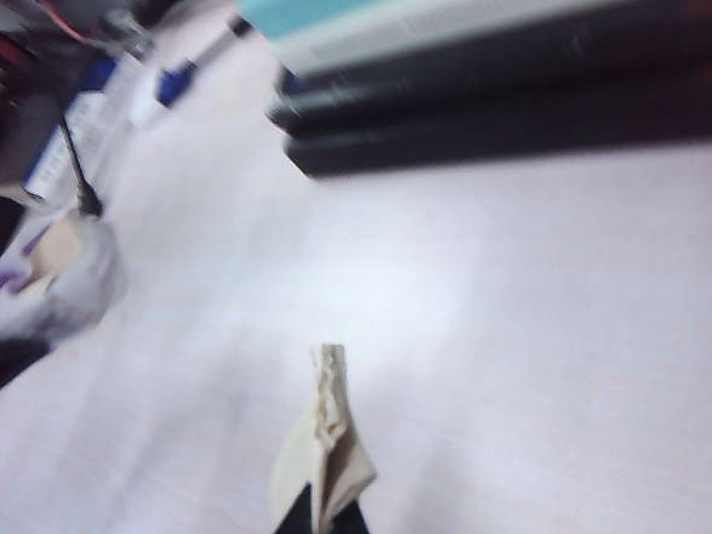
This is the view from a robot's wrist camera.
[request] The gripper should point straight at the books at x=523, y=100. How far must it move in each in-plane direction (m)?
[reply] Right: 0.064 meters / up: 0.025 meters
